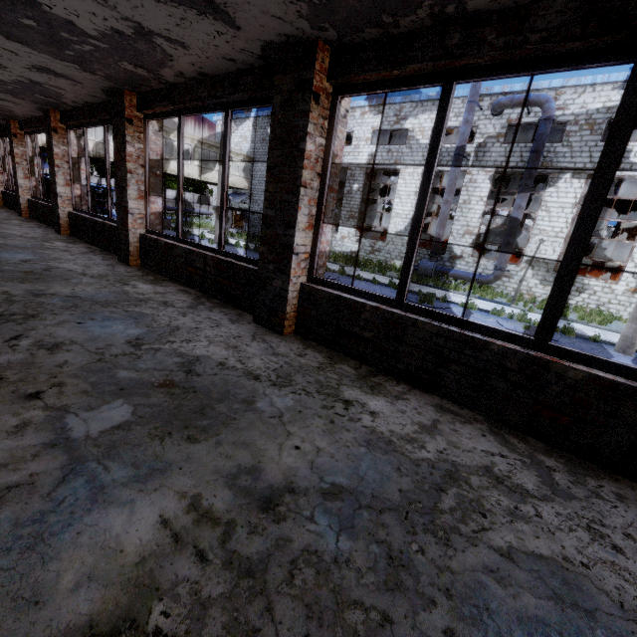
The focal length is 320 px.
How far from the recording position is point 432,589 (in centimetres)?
143

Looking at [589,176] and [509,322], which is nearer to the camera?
[509,322]

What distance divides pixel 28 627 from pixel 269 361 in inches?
93.9

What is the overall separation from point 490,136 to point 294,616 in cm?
2377

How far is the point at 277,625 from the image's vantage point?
1224 millimetres

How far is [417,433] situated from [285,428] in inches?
41.5

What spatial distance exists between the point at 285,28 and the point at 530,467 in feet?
14.5

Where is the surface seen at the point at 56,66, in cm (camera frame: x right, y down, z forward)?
(-418, -403, 508)

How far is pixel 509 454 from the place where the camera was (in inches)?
96.3

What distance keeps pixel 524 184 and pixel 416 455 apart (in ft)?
65.5

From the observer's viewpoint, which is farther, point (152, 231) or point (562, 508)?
point (152, 231)

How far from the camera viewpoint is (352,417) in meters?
2.61

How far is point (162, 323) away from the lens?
3.93 metres

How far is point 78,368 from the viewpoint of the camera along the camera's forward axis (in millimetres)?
2713

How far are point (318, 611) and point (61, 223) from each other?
11428 millimetres

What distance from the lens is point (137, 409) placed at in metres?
2.32

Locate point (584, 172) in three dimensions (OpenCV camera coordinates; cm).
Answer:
(1391, -762, 1664)

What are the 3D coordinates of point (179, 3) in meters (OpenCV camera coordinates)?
(-1.29, -2.92, 2.96)

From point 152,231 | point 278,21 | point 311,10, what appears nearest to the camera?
point 311,10

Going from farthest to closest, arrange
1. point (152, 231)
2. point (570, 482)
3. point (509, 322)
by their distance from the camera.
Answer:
1. point (509, 322)
2. point (152, 231)
3. point (570, 482)

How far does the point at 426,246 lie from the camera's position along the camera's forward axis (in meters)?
25.0

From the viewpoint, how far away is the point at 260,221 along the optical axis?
32.0m
